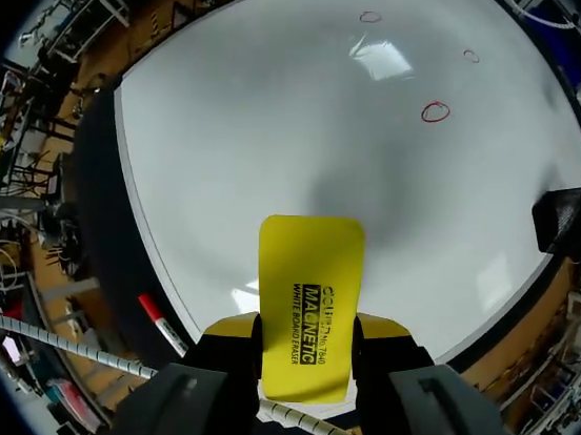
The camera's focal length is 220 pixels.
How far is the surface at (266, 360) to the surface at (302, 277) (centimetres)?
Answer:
Just about 5 cm.
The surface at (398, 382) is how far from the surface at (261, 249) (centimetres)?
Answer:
That's roughly 8 cm.
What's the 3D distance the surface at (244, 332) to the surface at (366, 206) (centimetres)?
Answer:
That's roughly 15 cm.
